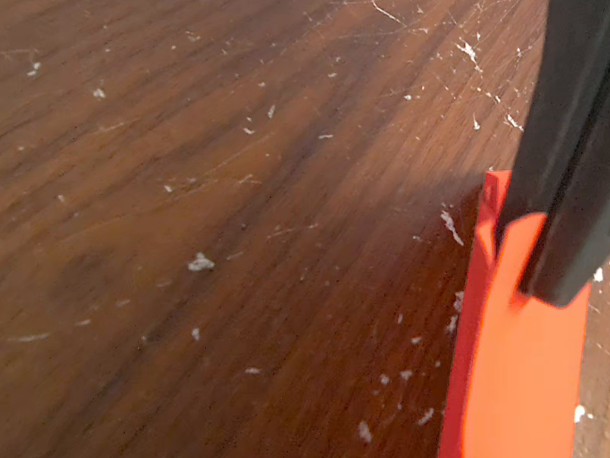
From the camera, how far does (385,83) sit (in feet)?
0.620

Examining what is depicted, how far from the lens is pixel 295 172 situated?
0.164 m

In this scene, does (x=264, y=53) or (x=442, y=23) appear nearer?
(x=264, y=53)

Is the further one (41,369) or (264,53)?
(264,53)

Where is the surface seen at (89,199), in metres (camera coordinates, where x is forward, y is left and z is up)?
(0.146, 0.048, 0.007)

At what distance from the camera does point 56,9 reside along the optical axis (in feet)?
0.537

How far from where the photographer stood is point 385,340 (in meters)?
0.150

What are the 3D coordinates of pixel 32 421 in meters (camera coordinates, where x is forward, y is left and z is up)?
(0.126, 0.050, -0.035)

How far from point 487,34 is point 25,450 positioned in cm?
20.6

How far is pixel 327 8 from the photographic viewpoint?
19.6 cm

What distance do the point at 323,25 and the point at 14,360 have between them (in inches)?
5.04

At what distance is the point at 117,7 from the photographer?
0.169m

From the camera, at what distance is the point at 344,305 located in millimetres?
151

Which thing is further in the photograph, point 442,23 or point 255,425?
point 442,23

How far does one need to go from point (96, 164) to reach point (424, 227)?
92 mm

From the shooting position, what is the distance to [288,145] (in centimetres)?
16.7

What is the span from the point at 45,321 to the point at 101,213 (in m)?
0.026
